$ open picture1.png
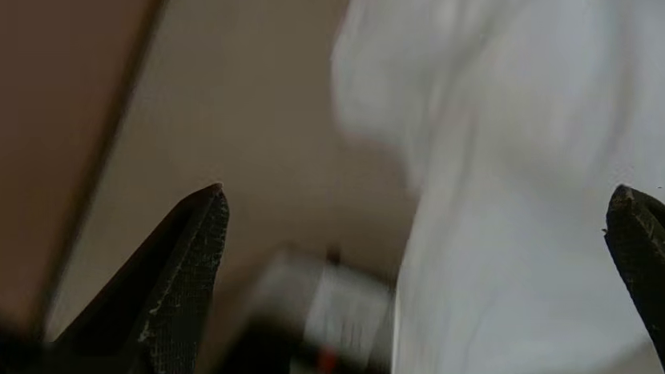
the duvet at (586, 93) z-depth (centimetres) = 28.7
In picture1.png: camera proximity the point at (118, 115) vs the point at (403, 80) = point at (403, 80)
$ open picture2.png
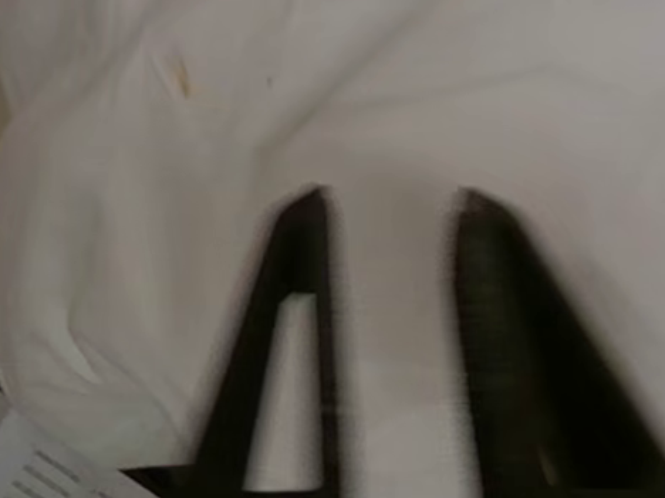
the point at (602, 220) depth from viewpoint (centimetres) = 15.6
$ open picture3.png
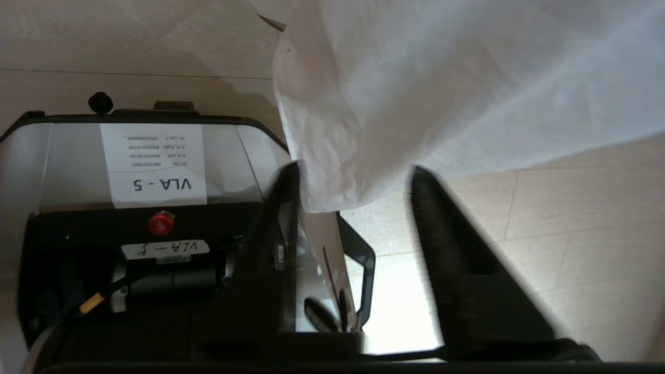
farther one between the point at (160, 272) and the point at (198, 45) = point at (198, 45)
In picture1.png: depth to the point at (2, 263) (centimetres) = 104.4
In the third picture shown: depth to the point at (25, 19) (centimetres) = 50.0
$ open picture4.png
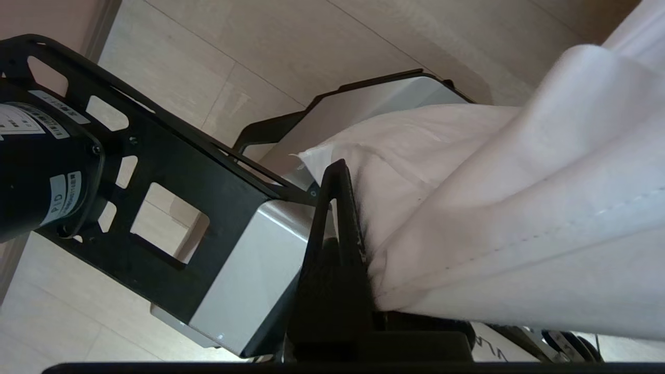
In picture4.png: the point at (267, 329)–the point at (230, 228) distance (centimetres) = 10.3
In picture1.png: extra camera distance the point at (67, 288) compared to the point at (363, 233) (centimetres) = 23.6
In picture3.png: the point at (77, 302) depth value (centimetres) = 45.8
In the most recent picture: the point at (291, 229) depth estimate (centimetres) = 27.9
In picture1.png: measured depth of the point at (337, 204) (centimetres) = 101.7
